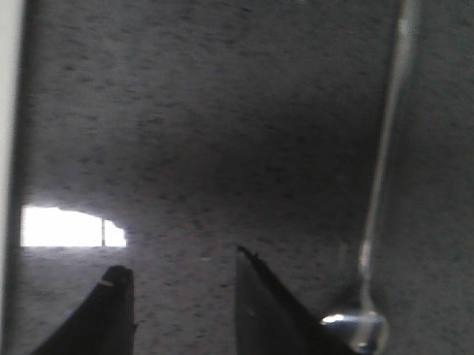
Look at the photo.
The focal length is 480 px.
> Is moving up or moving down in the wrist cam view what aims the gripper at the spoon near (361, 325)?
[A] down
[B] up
[A]
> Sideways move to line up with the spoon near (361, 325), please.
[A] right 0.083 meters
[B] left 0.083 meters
[A]
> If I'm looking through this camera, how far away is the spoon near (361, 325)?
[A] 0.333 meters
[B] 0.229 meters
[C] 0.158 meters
[B]
